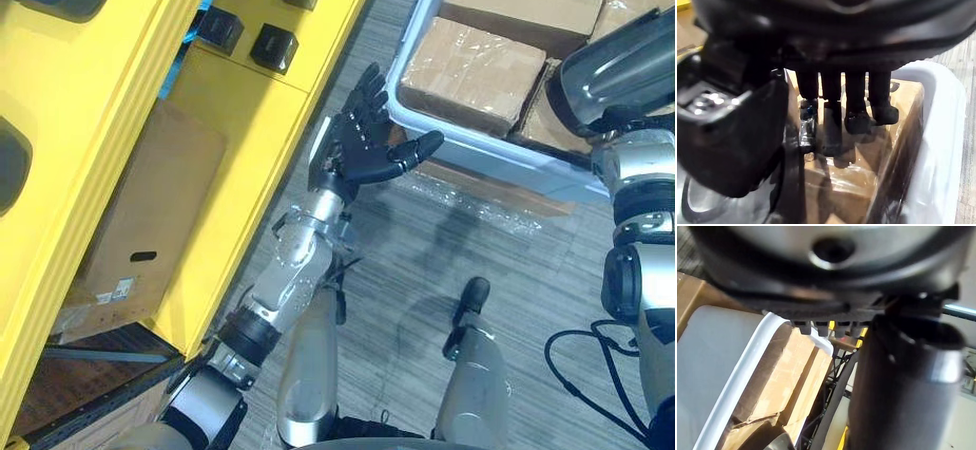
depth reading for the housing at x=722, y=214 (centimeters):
11
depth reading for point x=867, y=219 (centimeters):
8
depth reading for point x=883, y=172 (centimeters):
9
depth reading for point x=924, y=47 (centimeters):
6
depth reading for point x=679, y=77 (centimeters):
5
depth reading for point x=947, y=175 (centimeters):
10
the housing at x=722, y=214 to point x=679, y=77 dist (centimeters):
11
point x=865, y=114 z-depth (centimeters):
10
